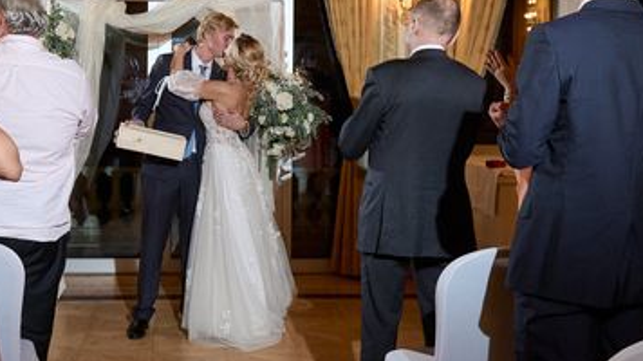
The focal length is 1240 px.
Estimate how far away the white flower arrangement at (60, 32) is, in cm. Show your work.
Edge pixels: (62, 5), (59, 56)
Physical size: about 31.1 cm
Size in the image = sqrt((62 - 59)^2 + (56 - 5)^2) = 51 px
Depth = focal length * physical size / size in the image = 1240 * 31.1 / 51 = 756.2 cm
